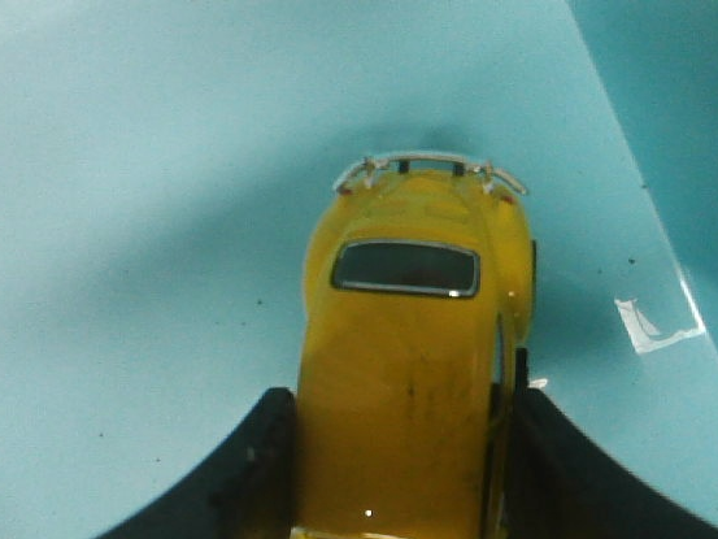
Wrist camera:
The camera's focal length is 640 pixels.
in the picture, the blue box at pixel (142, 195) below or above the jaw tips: above
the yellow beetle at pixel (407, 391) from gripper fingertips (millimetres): 23
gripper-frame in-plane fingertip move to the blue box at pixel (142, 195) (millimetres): left: 66 / up: 35
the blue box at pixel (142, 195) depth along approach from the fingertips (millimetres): 70
